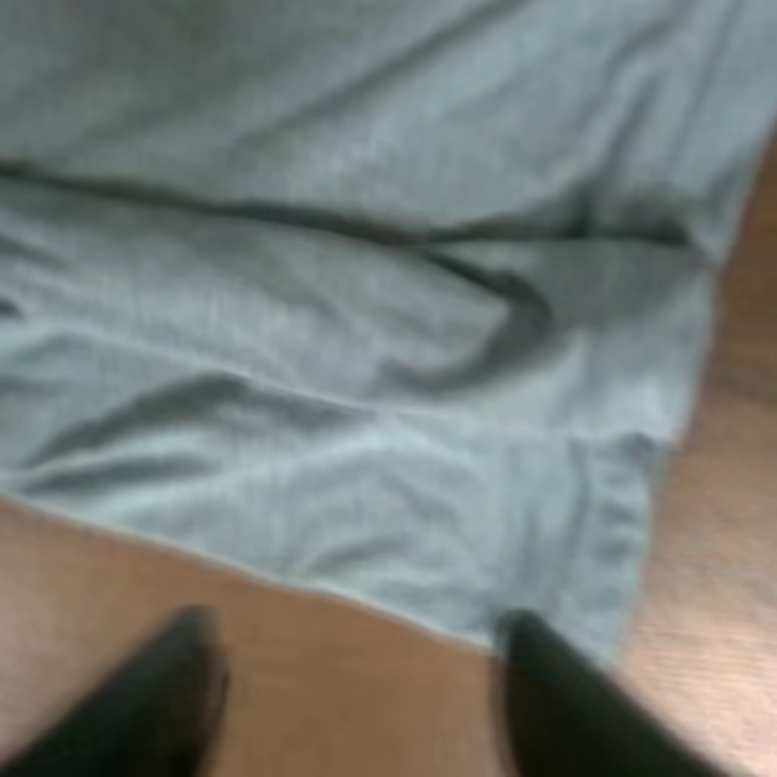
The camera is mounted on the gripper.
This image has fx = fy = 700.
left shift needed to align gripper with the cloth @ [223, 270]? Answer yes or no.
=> Yes.
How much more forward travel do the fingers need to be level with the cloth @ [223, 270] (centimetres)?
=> 13.0
